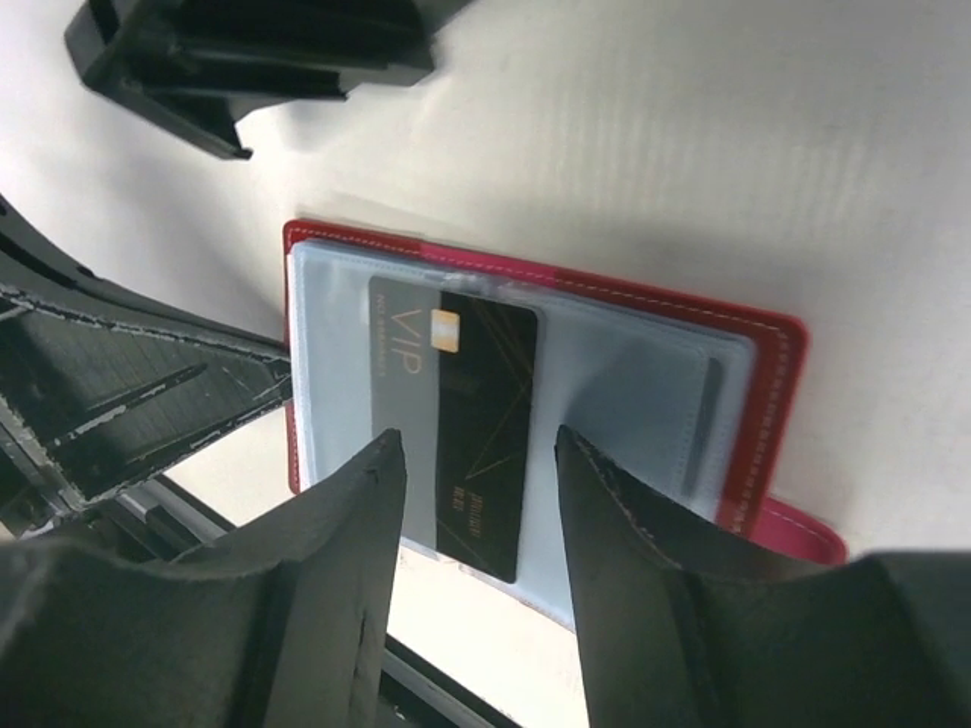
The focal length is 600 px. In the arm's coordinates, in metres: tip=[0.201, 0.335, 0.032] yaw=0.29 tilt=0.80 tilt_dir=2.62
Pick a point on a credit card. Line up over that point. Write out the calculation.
Credit card: at (457, 426)
Where the gripper would land: (516, 413)
Gap right in the image ~ -0.020 m
Gap up in the image ~ -0.009 m
Image right, in the arm's axes = (cos(yaw), sin(yaw)) = (cos(0.29), sin(0.29)) = (0.958, 0.286)
Image up, in the arm's axes = (-sin(yaw), cos(yaw)) = (-0.286, 0.958)
Move = gap right * image right + gap up * image up = -0.020 * (0.958, 0.286) + (-0.009) * (-0.286, 0.958) = (-0.017, -0.014) m
Goal = tip + move = (0.201, 0.335) + (-0.017, -0.014) = (0.184, 0.321) m
Length of the move = sqrt((-0.017)**2 + (-0.014)**2) = 0.022 m
Lined up to begin with (within 0.02 m)? 0.022 >= 0.02, so no
